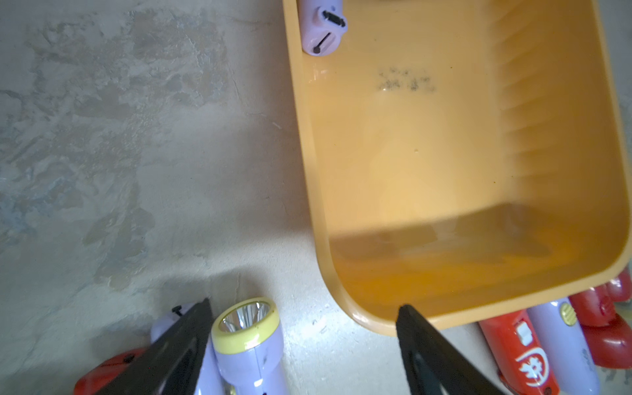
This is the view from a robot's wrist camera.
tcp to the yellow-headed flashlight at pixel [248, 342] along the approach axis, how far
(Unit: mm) 17 mm
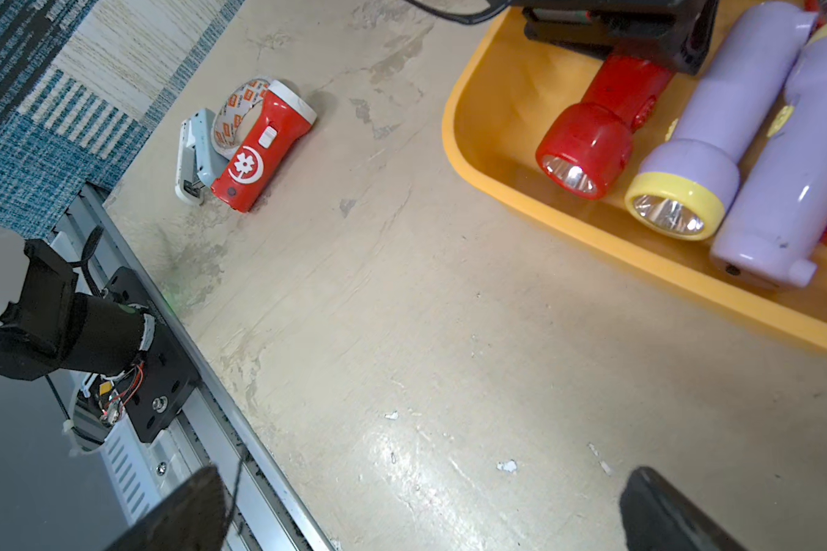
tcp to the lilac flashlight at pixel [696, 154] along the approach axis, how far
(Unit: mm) 153 mm
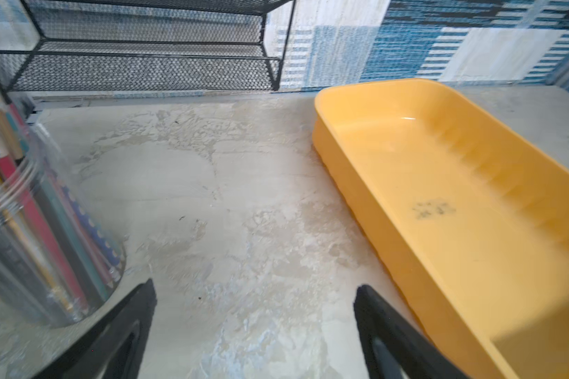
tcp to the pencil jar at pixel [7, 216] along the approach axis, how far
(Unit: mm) 33 mm
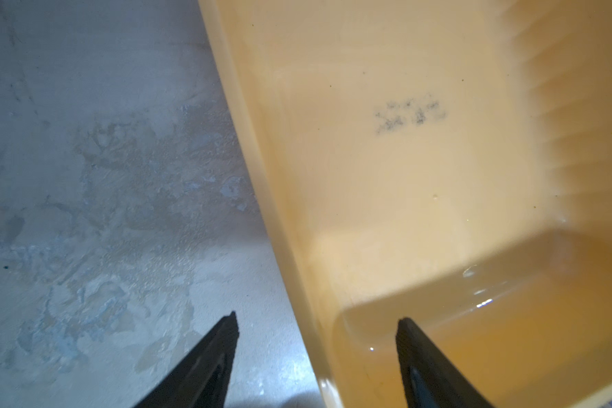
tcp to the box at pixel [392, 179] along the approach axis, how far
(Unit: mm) 103 mm
